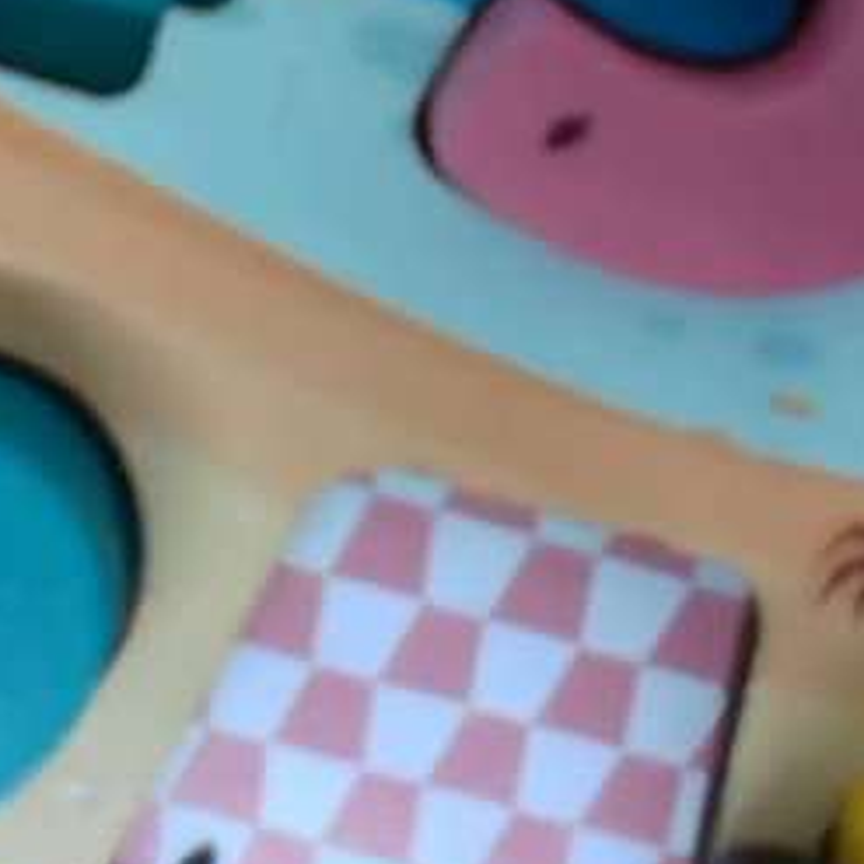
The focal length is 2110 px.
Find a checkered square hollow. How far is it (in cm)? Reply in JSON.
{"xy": [428, 809], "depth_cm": 11.5}
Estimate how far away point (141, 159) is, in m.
0.099
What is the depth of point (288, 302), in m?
0.102
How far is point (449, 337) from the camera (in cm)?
10.3
